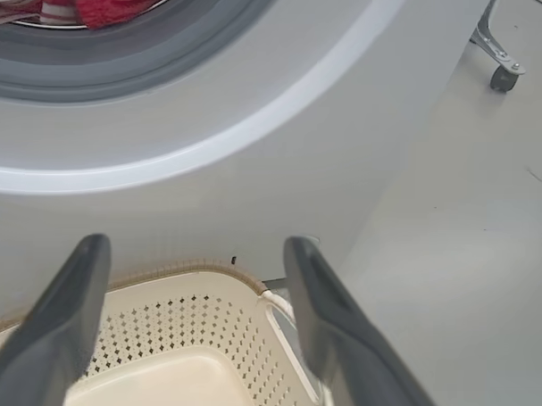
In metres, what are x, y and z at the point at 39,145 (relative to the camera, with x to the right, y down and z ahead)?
(-0.164, -0.040, 0.290)

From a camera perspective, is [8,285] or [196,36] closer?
[196,36]

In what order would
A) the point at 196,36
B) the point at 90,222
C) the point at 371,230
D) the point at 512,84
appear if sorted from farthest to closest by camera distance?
the point at 512,84, the point at 371,230, the point at 90,222, the point at 196,36

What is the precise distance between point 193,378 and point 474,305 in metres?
0.356

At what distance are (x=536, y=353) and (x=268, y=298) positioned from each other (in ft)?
1.213

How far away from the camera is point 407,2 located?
273 mm

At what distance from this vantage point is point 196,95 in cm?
29.9

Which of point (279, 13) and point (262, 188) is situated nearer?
point (279, 13)

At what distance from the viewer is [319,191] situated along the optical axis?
401 mm

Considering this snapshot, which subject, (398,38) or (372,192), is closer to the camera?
(398,38)

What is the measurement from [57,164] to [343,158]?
227 mm

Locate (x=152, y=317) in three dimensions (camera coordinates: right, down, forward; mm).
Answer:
(-108, 105, 395)

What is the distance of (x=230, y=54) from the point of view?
0.283 metres

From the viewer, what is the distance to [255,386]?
0.416 m

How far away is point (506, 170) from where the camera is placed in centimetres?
78.3

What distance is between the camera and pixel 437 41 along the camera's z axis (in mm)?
305

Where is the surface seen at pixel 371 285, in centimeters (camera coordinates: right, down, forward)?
(12.1, 10.2, 56.9)

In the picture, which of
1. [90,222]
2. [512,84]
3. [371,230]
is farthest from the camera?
[512,84]

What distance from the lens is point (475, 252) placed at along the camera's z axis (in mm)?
642

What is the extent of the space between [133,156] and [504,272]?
1.725ft

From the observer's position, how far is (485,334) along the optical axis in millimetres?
557

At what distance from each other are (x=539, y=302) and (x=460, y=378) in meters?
0.174

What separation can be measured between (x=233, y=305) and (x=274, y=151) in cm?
14.9
